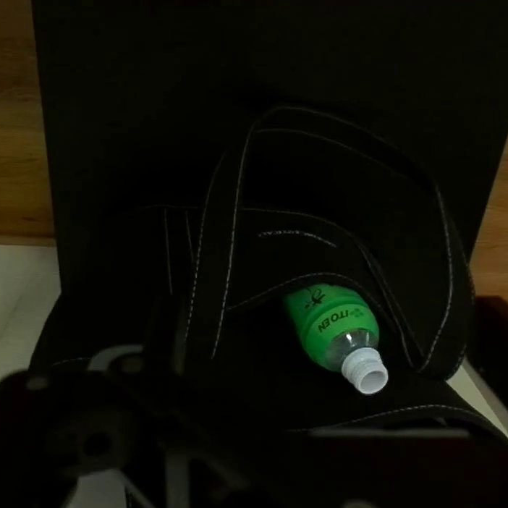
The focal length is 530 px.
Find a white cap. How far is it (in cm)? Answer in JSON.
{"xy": [363, 367], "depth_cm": 39.3}
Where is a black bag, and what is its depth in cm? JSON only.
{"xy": [367, 223], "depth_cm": 66.8}
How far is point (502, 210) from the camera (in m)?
1.162
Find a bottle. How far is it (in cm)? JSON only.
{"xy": [331, 315], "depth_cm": 42.5}
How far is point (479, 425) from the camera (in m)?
0.441
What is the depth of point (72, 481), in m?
0.112
